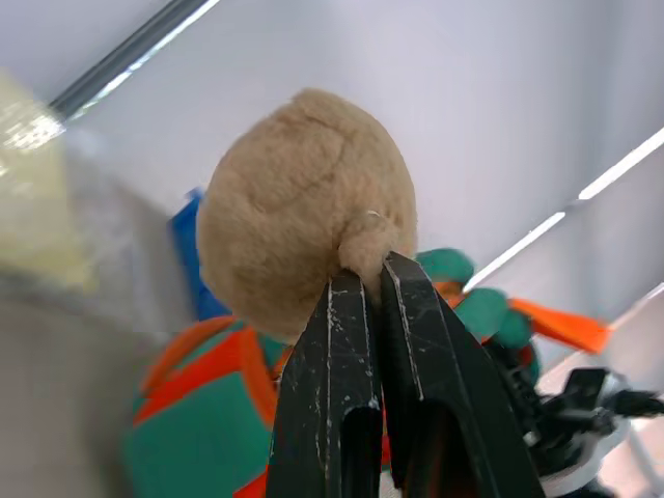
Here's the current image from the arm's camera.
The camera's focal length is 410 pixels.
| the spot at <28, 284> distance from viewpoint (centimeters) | 28.5 |
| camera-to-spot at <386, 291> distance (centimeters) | 7.8 |
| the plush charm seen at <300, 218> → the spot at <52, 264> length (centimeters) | 29.8 |
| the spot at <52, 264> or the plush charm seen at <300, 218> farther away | spot at <52, 264> |
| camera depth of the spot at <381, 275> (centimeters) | 8.3 |
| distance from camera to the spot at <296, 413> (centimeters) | 5.8 |
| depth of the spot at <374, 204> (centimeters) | 10.2 |
